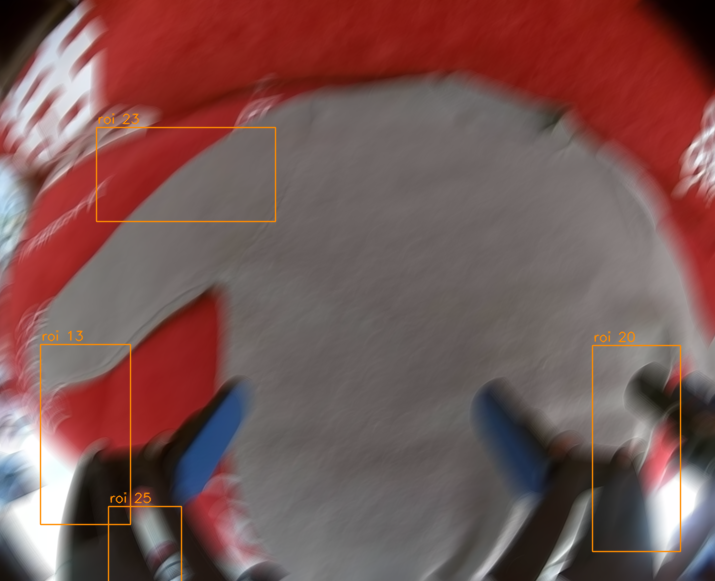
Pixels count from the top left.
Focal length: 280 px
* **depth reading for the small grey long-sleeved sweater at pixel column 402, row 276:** 6.6 in
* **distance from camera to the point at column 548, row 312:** 6.2 in
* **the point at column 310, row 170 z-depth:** 7.2 in
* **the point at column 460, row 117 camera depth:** 7.5 in
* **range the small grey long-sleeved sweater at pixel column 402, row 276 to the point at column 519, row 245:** 3.5 in
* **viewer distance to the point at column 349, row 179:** 7.1 in
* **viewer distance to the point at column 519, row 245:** 6.6 in
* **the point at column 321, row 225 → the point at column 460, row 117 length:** 6.3 in
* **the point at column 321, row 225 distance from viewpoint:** 6.8 in
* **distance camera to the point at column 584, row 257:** 6.5 in
